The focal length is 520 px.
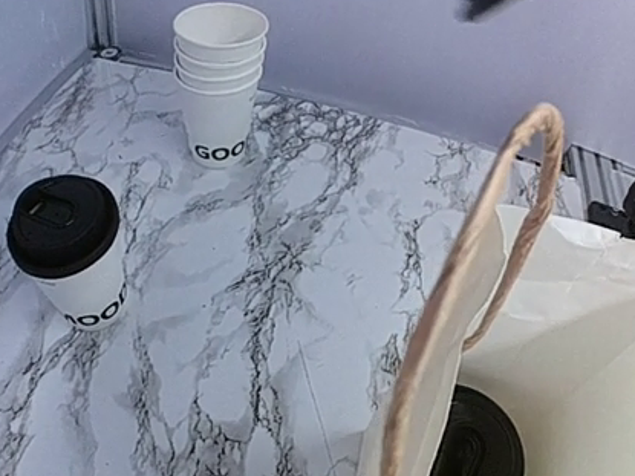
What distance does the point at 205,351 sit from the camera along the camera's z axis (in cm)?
42.4

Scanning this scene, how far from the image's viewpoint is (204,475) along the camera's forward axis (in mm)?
359

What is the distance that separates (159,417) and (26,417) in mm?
117

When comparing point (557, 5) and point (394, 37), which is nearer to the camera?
point (557, 5)

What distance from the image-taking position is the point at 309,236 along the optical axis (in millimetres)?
513

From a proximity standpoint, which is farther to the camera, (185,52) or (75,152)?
(75,152)

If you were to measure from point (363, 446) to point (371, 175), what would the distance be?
1.009 feet

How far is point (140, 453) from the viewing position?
1.188ft

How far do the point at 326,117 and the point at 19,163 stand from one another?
1.244 feet

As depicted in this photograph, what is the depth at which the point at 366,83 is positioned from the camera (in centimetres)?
69.6

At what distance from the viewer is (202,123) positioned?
0.500m

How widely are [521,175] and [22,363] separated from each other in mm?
590

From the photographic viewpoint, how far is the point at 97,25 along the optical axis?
0.699 meters

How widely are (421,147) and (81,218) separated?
415mm

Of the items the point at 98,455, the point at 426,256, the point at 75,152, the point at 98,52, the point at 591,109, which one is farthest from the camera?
the point at 98,52

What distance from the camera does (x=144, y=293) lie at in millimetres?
452

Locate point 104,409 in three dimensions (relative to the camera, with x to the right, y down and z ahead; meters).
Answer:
(-0.175, 0.136, 0.380)

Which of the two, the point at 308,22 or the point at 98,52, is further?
the point at 98,52

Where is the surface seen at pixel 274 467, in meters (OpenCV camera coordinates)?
(-0.036, 0.175, 0.369)

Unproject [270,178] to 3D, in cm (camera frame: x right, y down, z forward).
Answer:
(-5.2, -6.4, 55.7)

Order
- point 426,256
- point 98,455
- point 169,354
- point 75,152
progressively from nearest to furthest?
point 98,455 → point 169,354 → point 426,256 → point 75,152

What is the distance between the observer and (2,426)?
356 millimetres

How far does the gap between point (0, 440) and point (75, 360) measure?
0.096 m
